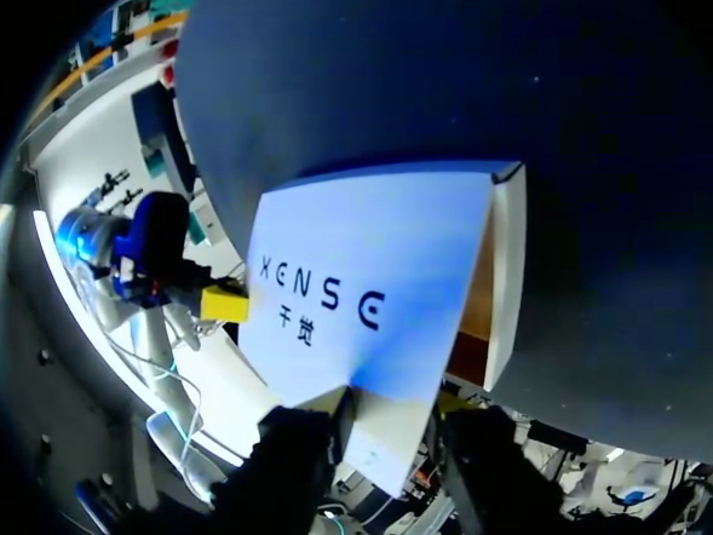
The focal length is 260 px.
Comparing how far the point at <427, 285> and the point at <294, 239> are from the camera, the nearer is the point at <427, 285>.
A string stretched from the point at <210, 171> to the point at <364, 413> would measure 22.8 inches.
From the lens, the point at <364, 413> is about 4.0 inches away.
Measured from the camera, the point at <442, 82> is 3.8 inches away.
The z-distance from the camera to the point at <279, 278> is 6.3 inches.
